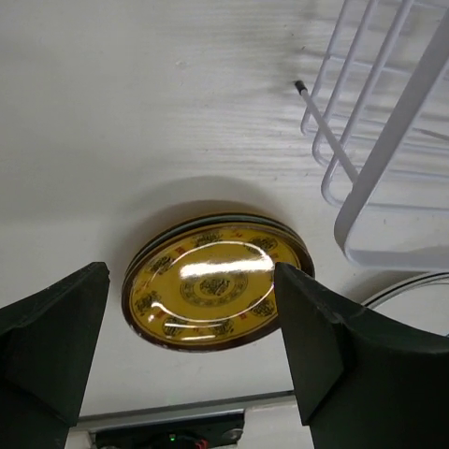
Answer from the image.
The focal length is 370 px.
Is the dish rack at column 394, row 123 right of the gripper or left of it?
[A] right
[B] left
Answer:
[A] right
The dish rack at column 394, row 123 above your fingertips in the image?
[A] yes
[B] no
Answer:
[A] yes
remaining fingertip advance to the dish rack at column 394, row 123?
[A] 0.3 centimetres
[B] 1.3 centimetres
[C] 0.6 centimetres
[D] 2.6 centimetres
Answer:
[D] 2.6 centimetres
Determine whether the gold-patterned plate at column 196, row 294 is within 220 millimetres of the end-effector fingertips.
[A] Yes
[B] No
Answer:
[A] Yes
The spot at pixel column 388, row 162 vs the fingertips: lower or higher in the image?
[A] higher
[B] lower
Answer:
[A] higher
